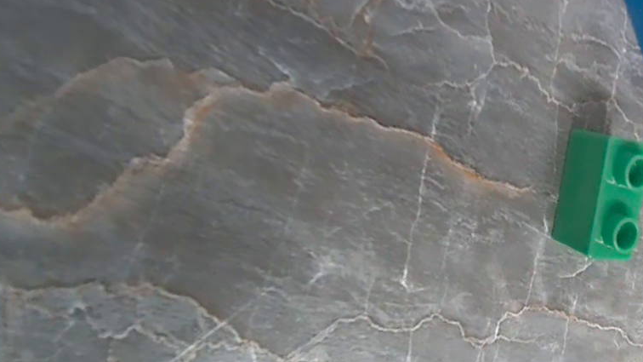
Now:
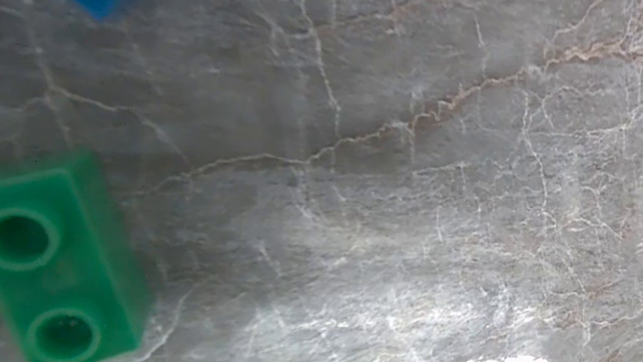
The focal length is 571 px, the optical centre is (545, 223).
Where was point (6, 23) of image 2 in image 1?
[609, 63]
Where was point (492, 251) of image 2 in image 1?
out of view
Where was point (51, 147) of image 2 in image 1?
[594, 134]
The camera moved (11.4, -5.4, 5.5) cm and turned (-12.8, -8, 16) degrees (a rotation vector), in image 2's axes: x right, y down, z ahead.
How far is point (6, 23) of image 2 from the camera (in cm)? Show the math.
In image 1: (609, 63)
Lens distortion: small, but non-square pixels can throw off triangulation
Depth ≈ 9.6 cm
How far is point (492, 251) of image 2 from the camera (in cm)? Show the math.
In image 1: out of view, so can't triangulate
Depth ≈ 15.2 cm
